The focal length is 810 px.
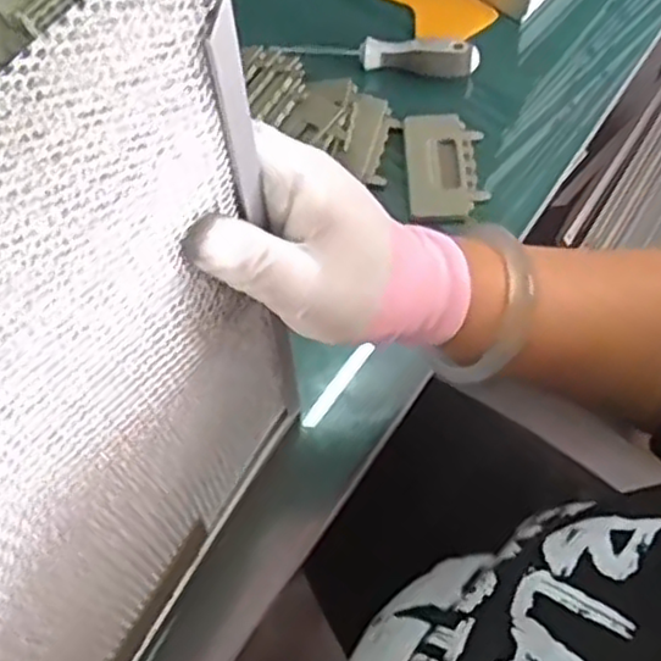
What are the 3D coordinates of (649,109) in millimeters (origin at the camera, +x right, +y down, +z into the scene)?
(330, -230, 850)

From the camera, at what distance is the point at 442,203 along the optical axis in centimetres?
57.2

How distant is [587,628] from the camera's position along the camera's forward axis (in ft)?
0.921

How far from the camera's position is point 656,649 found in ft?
0.868

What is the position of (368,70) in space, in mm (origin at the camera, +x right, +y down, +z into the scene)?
(29, -201, 620)

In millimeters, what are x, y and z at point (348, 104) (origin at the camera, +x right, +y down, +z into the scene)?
(13, -166, 590)

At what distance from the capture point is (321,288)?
0.994 ft

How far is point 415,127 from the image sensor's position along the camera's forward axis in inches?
23.44

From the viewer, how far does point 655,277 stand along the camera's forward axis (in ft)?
1.278

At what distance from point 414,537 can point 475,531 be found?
46 mm

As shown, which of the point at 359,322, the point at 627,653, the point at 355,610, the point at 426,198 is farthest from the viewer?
the point at 355,610

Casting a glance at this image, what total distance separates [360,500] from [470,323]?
277 millimetres

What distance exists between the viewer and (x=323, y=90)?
1.919 feet

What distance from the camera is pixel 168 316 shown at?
292 millimetres

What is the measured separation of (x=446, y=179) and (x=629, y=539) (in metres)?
0.348

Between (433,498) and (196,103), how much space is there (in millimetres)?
443

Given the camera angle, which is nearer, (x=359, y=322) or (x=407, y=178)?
(x=359, y=322)

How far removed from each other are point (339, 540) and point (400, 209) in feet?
0.825

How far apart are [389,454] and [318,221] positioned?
1.136 feet

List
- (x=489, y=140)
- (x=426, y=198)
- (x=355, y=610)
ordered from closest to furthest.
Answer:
(x=426, y=198) → (x=355, y=610) → (x=489, y=140)

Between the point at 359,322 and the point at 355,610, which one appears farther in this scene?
the point at 355,610

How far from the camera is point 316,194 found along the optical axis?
11.81 inches

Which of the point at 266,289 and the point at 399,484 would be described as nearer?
the point at 266,289
